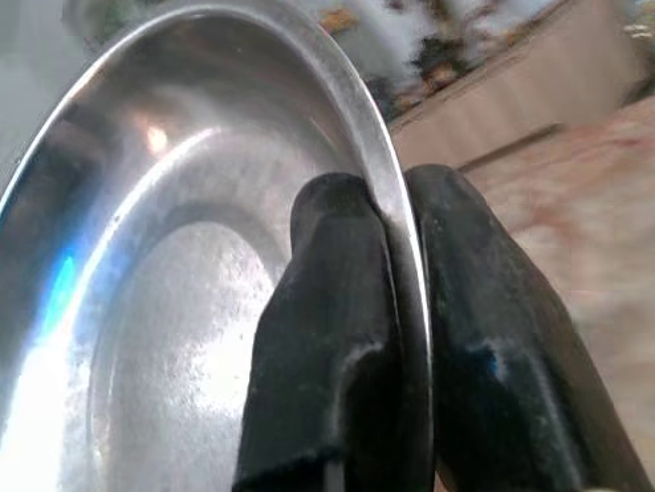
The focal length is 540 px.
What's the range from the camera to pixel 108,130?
17.9 centimetres
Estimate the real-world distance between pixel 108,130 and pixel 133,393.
8.5 centimetres
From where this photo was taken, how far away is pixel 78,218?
19.6 centimetres
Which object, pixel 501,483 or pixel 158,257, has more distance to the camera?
Pixel 158,257
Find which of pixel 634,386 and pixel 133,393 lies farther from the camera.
Pixel 634,386
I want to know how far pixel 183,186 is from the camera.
17.2 centimetres
